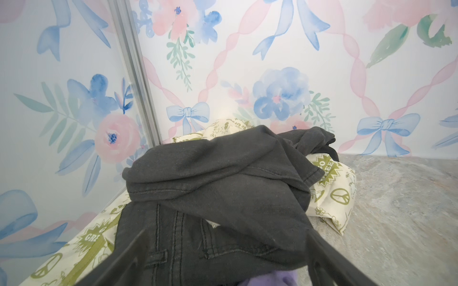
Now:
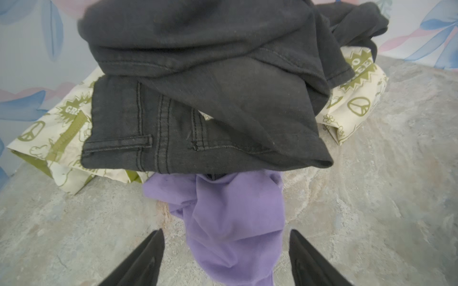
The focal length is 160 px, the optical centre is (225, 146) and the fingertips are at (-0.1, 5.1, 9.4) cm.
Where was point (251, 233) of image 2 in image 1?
out of view
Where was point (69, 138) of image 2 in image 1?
[83, 267]
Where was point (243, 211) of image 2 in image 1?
out of view
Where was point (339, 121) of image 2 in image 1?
[330, 211]
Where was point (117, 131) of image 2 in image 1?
[136, 251]
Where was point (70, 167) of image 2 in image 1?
out of view
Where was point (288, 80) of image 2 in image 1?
[273, 185]
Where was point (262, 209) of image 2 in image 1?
out of view
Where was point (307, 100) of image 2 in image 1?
[293, 199]
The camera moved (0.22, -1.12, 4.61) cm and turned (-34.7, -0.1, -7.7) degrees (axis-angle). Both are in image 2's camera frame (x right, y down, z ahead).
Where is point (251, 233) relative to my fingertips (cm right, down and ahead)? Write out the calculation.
Same point in image 1: out of view, so can't triangulate
Depth by eye ~ 14.1 cm
Right of the camera ~ 2.2 cm
Down from the camera ~ 7.2 cm
Offset = (right, down, depth) - fingertips = (2.2, 7.2, 14.1) - (-0.1, 5.1, 9.4) = (2.3, 2.1, 4.7) cm
Between the fingers? no
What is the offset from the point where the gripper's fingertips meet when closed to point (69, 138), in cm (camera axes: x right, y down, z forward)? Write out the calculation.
Same point in image 1: (83, 267)
Lens distortion: small, but non-square pixels can throw off triangulation
Depth by eye ~ 20.0 cm
Right of the camera = (x - centre x) * depth / focal length = (69 - 225) * 20.0 / 160 = -19.5 cm
Down from the camera = (y - centre y) * depth / focal length = (138 - 146) * 20.0 / 160 = -1.0 cm
Offset = (right, down, depth) - fingertips = (-19.5, -1.0, 20.0) - (-0.1, 5.1, 9.4) = (-19.4, -6.1, 10.6) cm
Between the fingers? no
